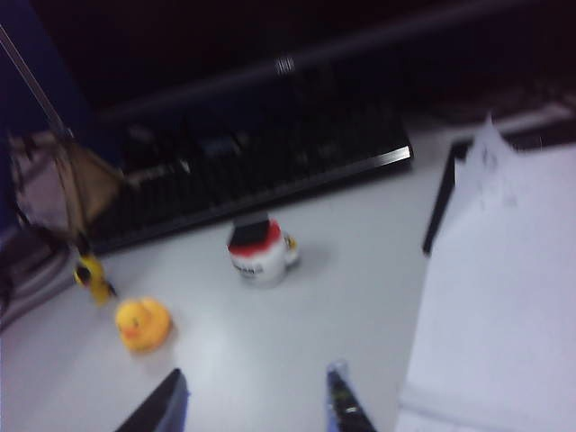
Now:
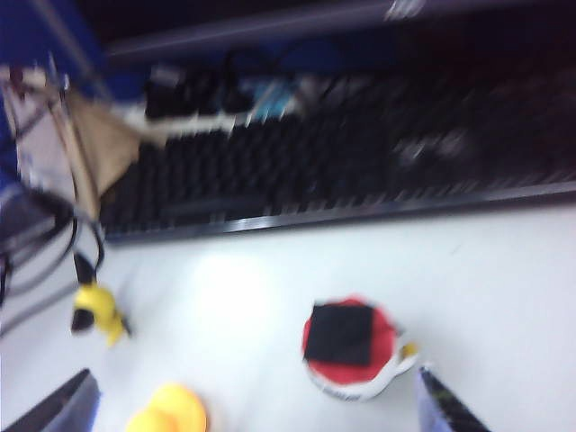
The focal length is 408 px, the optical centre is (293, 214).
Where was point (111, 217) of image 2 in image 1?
[97, 232]
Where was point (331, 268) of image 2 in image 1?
hidden
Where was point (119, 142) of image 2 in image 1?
[105, 182]
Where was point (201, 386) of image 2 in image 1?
[166, 305]
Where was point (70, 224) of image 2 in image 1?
[63, 250]
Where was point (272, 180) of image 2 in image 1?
[214, 186]
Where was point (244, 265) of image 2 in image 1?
[197, 243]
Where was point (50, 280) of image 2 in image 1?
[48, 283]
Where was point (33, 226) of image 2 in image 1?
[32, 254]
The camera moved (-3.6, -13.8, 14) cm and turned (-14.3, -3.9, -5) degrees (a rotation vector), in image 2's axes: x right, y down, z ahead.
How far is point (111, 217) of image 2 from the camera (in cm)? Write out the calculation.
Same point in image 1: (97, 232)
Lens distortion: small
Corrected for the turn = (97, 232) rotated by (14.3, 3.9, 5) degrees = (129, 114)
Shift in y = 114 − 217 = -103 px
Pixels from centre = 114 − 214 = -100 px
Depth = (focal length × move down − pixels from centre × move ahead) ÷ shift = (408 × (-13.8) − (-100) × 14) ÷ (-103) = (-5630.4 − (-1400)) ÷ (-103) = -4230.4 ÷ (-103) = 41.1 cm
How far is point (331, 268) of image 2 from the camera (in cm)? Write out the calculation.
Same point in image 1: hidden, so can't triangulate
Estimated depth ≈ 31.2 cm
